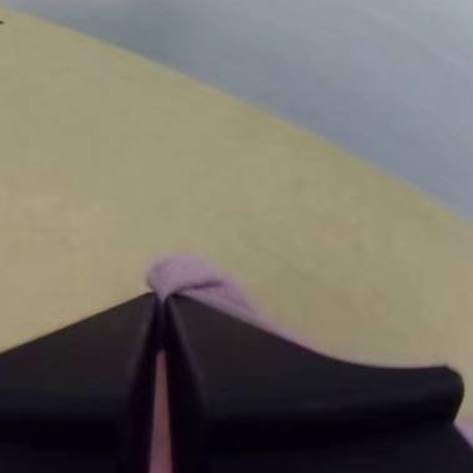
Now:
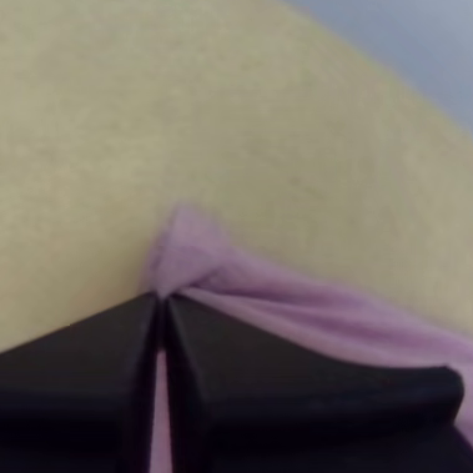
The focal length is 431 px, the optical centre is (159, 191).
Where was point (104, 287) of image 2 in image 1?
hidden
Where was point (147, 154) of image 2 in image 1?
[152, 244]
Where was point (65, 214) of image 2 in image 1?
[78, 291]
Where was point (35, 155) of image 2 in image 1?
[53, 242]
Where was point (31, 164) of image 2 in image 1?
[49, 249]
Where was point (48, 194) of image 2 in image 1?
[63, 274]
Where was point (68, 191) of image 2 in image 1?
[80, 273]
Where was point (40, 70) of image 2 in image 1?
[59, 172]
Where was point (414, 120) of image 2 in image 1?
[404, 208]
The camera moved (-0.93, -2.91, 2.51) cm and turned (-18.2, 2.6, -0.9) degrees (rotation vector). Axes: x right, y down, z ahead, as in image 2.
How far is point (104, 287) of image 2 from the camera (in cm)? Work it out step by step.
In image 1: hidden, so can't triangulate
Depth ≈ 18.7 cm
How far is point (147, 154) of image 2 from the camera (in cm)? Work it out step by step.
In image 1: (152, 244)
Lens distortion: small
Without the rotation = (152, 244) rotated by (18.2, -2.6, 0.9) degrees = (132, 105)
Parallax in y = 105 − 154 = -49 px
Pixels from centre = 105 − 191 = -86 px
Depth = (focal length × move down − pixels from centre × move ahead) / parallax = (431 × (-2.91) − (-86) × 2.51) / (-49) = (-1254.21 − (-215.86)) / (-49) = -1038.35 / (-49) = 21.2 cm
